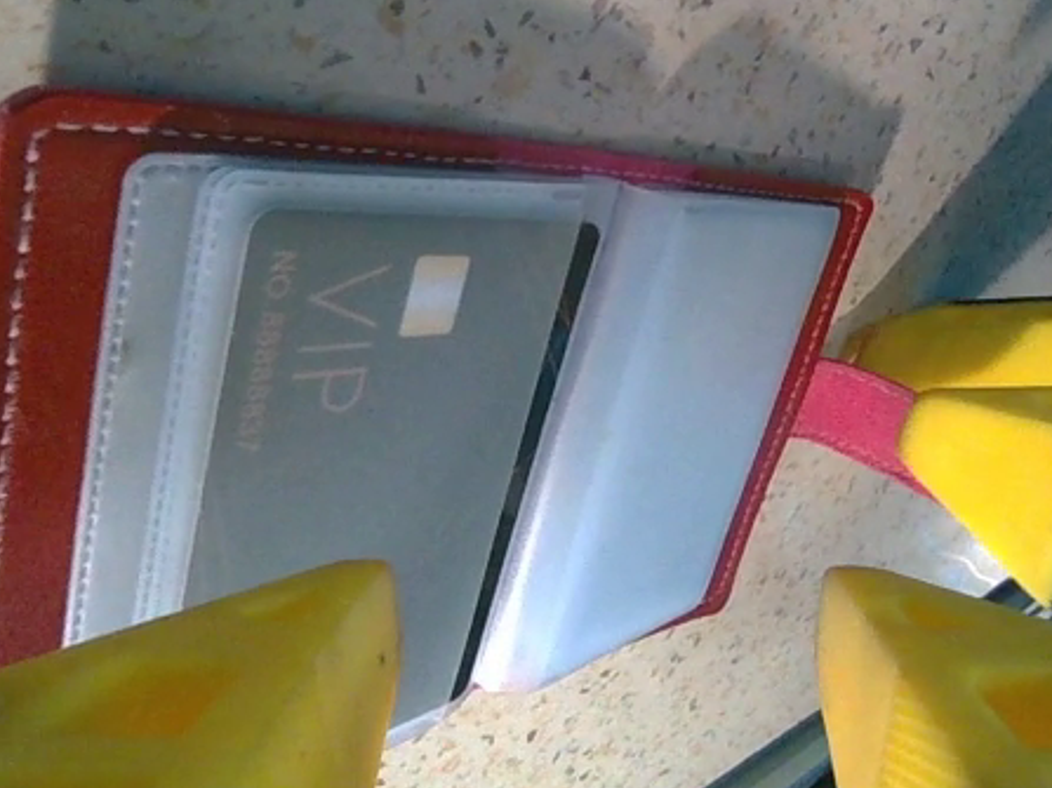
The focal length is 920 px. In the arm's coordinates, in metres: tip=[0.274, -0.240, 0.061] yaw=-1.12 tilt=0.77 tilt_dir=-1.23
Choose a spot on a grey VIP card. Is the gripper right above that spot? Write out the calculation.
Grey VIP card: pixel (382, 396)
Where the gripper would land: (388, 424)
Gap right in the picture ≈ 0.000 m
Gap up in the picture ≈ 0.005 m
Picture right, in the arm's axes = (cos(yaw), sin(yaw)) = (cos(-1.12), sin(-1.12)) = (0.436, -0.900)
Picture up, in the arm's axes = (-sin(yaw), cos(yaw)) = (0.900, 0.436)
Move = gap right × picture right + gap up × picture up = 0.000 × (0.436, -0.900) + 0.005 × (0.900, 0.436) = (0.005, 0.002) m
Goal = tip + move = (0.274, -0.240) + (0.005, 0.002) = (0.279, -0.238) m
Length of the move = √(0.005² + 0.002²) = 0.005 m
Lined up (within 0.02 m)? 0.005 < 0.02, so yes
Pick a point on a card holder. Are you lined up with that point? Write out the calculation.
Card holder: pixel (34, 323)
Where the gripper would land: (388, 424)
Gap right in the picture ≈ -0.032 m
Gap up in the picture ≈ 0.030 m
Picture right, in the arm's axes = (cos(yaw), sin(yaw)) = (cos(-1.12), sin(-1.12)) = (0.436, -0.900)
Picture up, in the arm's axes = (-sin(yaw), cos(yaw)) = (0.900, 0.436)
Move = gap right × picture right + gap up × picture up = -0.032 × (0.436, -0.900) + 0.030 × (0.900, 0.436) = (0.013, 0.042) m
Goal = tip + move = (0.274, -0.240) + (0.013, 0.042) = (0.287, -0.198) m
Length of the move = √(0.013² + 0.042²) = 0.044 m
Lined up (within 0.02 m)? 0.044 ≥ 0.02, so no
